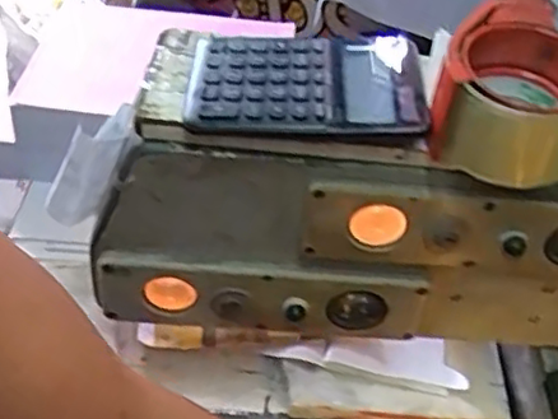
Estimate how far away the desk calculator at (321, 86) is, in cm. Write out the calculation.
Edge pixels: (186, 88), (424, 88)
Actual span ≈ 14.9 cm
Span in the image = 424 − 186 = 238 px
Focal length ≈ 770 px
Distance = focal length × actual span / span in the image = 770 × 14.9 / 238 = 48.2 cm
